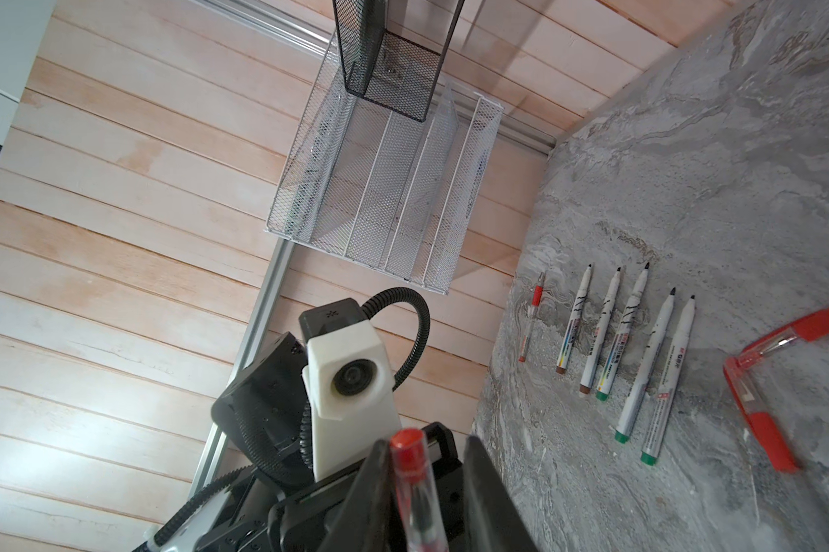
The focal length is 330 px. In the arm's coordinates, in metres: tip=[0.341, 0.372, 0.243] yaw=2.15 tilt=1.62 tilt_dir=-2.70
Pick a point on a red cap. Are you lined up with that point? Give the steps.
Red cap: pixel (407, 443)
Where the gripper would land if lowered vertically: right of the image
Offset right in the image ≈ 0.013 m (measured in the arm's xy plane; from this camera angle, the point appears left of the landing spot)
Offset up in the image ≈ -0.011 m
Image right, in the arm's axes = (cos(yaw), sin(yaw)) = (cos(2.15), sin(2.15)) = (-0.547, 0.837)
Image up, in the arm's axes = (-sin(yaw), cos(yaw)) = (-0.837, -0.547)
Move = offset right × image right + offset up × image up = 0.013 × (-0.547, 0.837) + (-0.011) × (-0.837, -0.547) = (0.002, 0.017) m
Goal = tip + move = (0.341, 0.372) + (0.002, 0.017) = (0.343, 0.389) m
Length of the move = √(0.002² + 0.017²) = 0.017 m
Lined up (within 0.02 m)? 0.017 < 0.02, so yes
